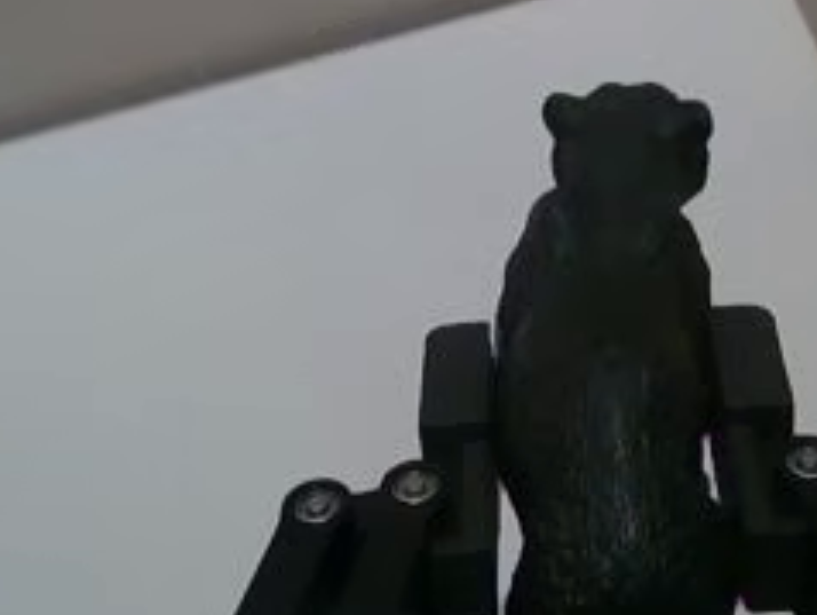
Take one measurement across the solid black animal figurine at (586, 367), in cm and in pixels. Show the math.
True size: about 2.5 cm
Endpoints: (496, 372), (716, 362)
Apparent size = sqrt((716 - 496)^2 + (372 - 362)^2) = 220 px
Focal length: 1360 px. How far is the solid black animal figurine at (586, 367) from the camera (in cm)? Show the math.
Depth = focal length * true size / apparent size = 1360 * 2.5 / 220 = 15.5 cm
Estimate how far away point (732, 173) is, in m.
0.308
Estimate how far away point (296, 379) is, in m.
0.275
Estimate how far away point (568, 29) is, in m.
0.339
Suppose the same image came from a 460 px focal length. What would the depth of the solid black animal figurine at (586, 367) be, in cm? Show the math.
Depth = focal length * true size / apparent size = 460 * 2.5 / 220 = 5.2 cm
